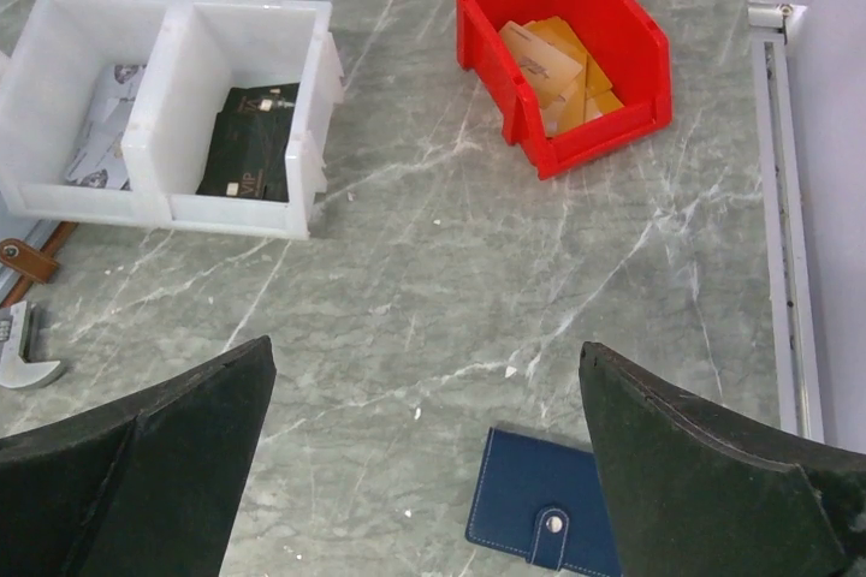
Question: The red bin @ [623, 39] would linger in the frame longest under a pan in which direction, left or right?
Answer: right

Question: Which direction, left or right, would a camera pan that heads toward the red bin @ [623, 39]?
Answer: right

